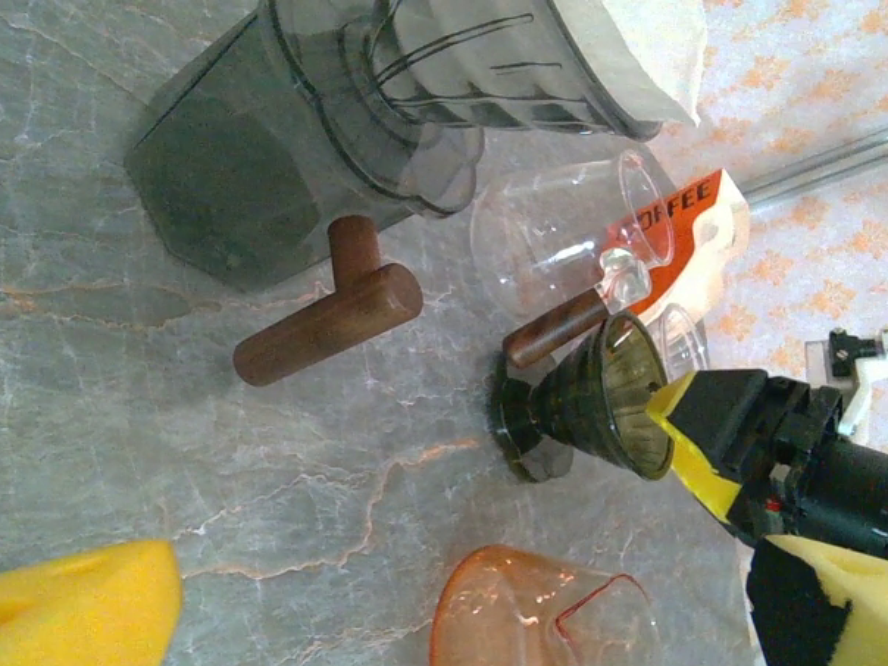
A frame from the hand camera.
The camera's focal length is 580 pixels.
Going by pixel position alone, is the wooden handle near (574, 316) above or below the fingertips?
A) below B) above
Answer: B)
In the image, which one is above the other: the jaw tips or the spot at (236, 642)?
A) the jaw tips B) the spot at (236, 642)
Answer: A)
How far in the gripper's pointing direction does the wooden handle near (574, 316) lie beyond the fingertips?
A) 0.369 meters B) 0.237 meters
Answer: B)
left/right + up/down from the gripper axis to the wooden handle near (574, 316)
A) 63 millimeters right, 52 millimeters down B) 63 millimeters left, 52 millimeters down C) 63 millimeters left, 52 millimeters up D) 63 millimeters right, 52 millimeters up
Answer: A)
